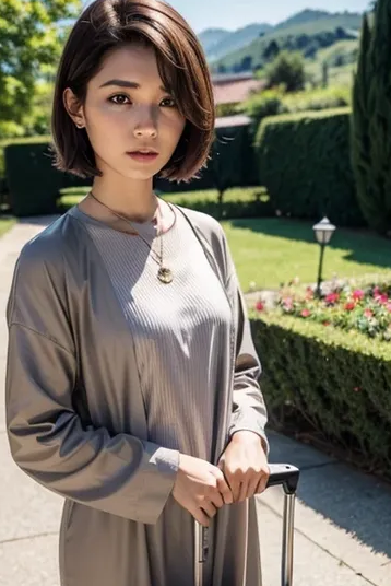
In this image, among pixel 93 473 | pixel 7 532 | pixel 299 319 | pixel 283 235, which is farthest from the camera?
pixel 283 235

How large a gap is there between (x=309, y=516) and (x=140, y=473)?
2443 mm

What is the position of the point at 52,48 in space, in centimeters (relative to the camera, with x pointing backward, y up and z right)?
(-1857, 653, -383)

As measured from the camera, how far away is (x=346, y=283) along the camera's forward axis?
20.4 ft

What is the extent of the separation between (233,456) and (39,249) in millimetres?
556

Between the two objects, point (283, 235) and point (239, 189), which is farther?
point (239, 189)

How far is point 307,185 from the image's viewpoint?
14.9 m

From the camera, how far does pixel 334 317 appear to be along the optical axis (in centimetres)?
449

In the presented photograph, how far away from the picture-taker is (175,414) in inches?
52.8

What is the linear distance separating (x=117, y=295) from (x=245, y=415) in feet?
1.38

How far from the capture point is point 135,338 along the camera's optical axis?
4.22 feet

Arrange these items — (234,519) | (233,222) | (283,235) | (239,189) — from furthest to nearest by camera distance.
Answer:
(239,189) → (233,222) → (283,235) → (234,519)

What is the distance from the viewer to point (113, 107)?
133 cm

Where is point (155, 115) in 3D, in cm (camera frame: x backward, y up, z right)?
(-135, 35, -8)

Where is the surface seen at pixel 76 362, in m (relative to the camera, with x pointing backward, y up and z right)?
(-1.29, -0.13, -0.23)

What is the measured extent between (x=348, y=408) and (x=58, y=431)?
302 cm

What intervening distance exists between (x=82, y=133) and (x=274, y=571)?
2202mm

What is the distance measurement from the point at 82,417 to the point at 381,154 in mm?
11339

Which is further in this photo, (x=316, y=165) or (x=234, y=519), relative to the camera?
(x=316, y=165)

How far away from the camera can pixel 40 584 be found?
9.25 feet

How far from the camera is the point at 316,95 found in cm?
2246

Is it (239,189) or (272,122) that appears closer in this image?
(272,122)

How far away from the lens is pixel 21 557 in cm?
303
